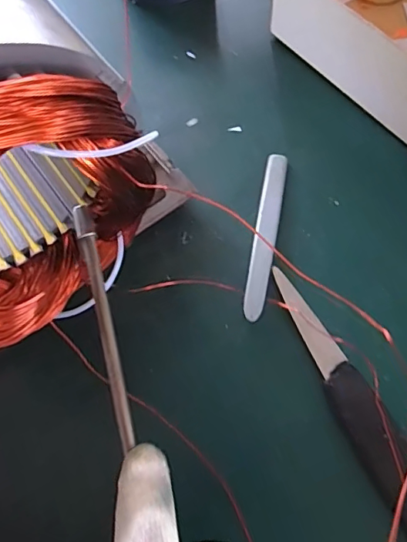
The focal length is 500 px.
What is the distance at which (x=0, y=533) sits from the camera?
0.460 meters

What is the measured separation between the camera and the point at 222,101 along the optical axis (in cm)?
39.7

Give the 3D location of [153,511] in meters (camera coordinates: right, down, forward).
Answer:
(-0.016, 0.082, 0.191)

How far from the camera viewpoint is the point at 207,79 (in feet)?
1.340

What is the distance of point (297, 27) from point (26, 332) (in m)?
0.305

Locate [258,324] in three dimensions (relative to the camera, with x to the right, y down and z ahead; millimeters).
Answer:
(37, 32, 323)

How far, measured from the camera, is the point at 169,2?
44.3 centimetres

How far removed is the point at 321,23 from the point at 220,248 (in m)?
0.195

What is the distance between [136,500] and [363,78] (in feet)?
1.042

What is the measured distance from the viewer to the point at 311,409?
11.96 inches

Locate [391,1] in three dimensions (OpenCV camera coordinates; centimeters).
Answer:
(17.6, -25.4, 41.9)

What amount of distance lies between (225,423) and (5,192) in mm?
181

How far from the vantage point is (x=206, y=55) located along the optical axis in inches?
16.48

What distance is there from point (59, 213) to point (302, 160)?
18.7cm

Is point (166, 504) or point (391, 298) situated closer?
point (166, 504)

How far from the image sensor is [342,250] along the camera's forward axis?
0.341 m

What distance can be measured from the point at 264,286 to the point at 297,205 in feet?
0.238

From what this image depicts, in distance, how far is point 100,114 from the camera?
0.640 feet

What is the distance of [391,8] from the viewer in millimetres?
416
